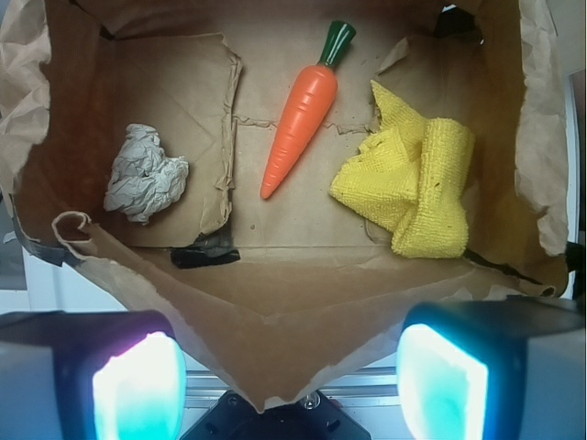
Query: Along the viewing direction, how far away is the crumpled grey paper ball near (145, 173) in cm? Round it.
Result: roughly 20 cm
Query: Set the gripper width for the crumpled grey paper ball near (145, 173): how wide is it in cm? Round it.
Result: roughly 5 cm
